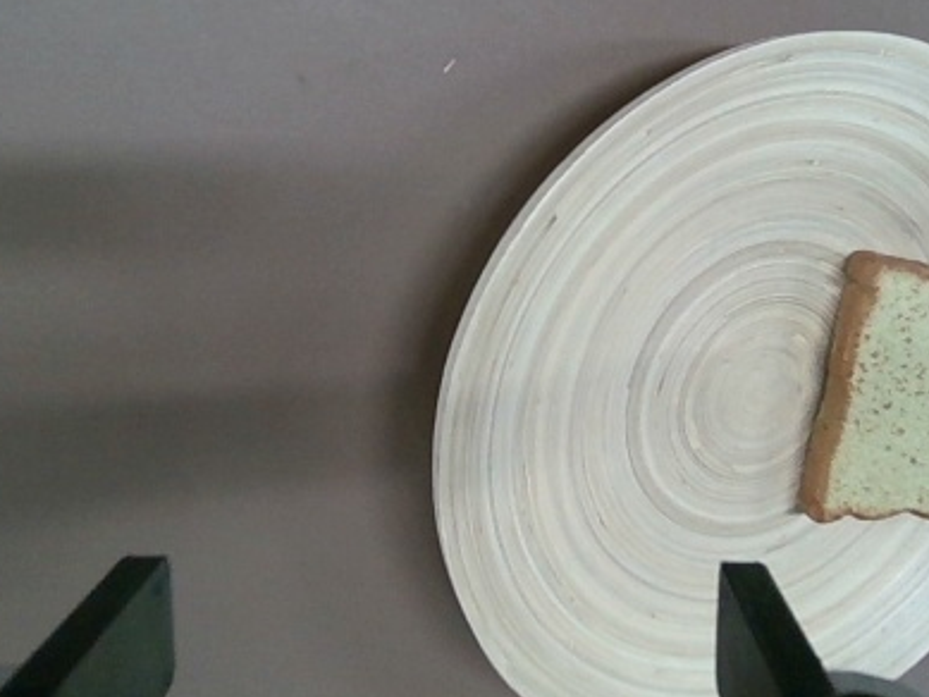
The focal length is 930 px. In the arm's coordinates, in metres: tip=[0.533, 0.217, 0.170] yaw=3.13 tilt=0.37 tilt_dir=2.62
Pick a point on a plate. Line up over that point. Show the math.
Plate: at (669, 435)
Spot straight below the gripper: (317, 289)
Offset right in the picture ≈ 0.135 m
Offset up in the picture ≈ -0.076 m
Picture right, in the arm's axes = (cos(yaw), sin(yaw)) = (cos(3.13), sin(3.13)) = (-1.000, 0.012)
Picture up, in the arm's axes = (-sin(yaw), cos(yaw)) = (-0.012, -1.000)
Move = offset right · picture right + offset up · picture up = 0.135 · (-1.000, 0.012) + (-0.076) · (-0.012, -1.000) = (-0.134, 0.078) m
New position = tip + move = (0.533, 0.217) + (-0.134, 0.078) = (0.399, 0.295) m
Length of the move = √((-0.134)² + 0.078²) = 0.155 m
Lined up to begin with (within 0.02 m)? 0.155 ≥ 0.02, so no
